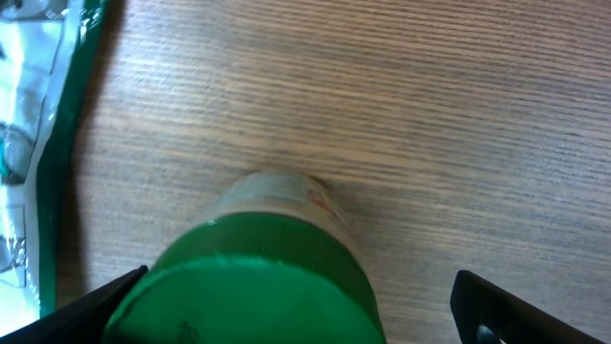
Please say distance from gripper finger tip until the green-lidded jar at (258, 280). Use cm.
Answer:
Estimated at 4 centimeters.
